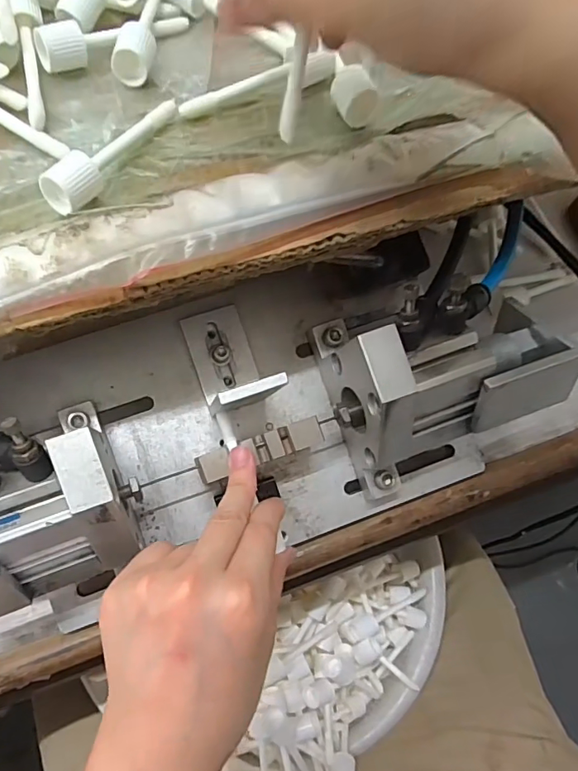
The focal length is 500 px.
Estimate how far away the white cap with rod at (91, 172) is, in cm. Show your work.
Edge pixels: (46, 202), (176, 104)
Real span ≈ 7.3 cm
Span in the image = sqrt((176 - 46)^2 + (202 - 104)^2) = 163 px
Distance from the camera = focal length * real span / span in the image = 500 * 7.3 / 163 = 22.4 cm
